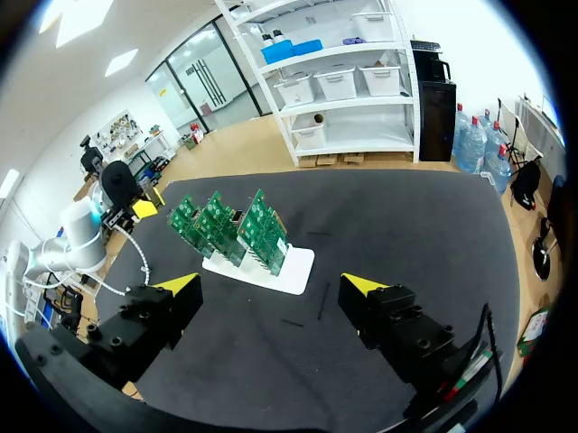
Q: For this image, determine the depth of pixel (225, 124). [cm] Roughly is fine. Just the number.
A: 371
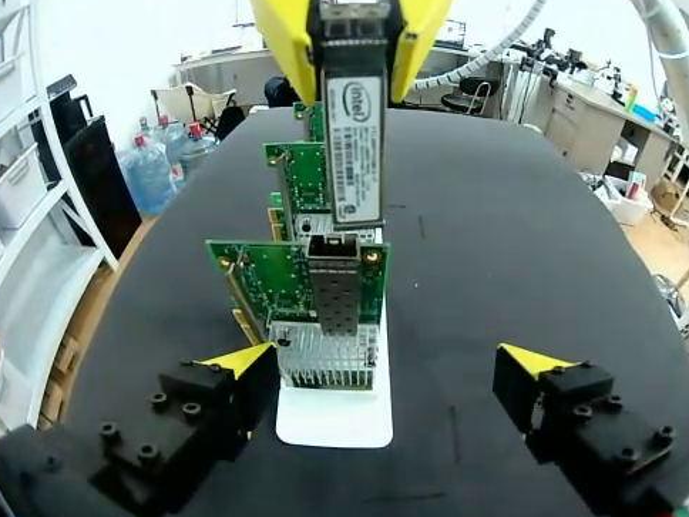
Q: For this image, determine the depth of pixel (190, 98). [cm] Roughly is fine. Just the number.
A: 156
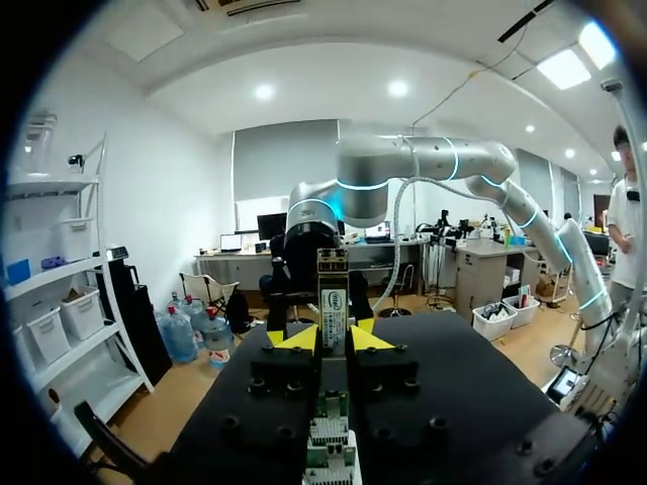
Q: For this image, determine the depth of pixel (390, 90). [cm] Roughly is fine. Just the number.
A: 193
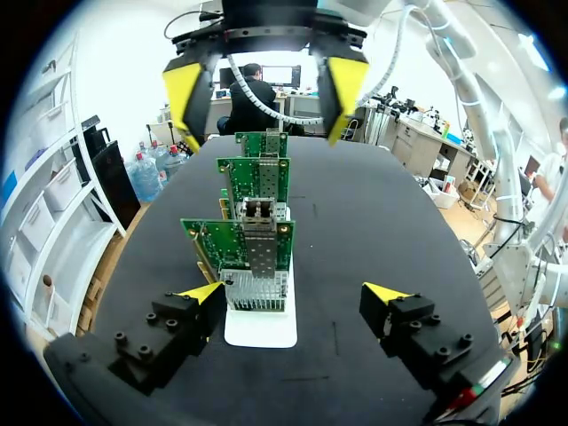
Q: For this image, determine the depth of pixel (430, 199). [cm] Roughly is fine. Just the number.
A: 42
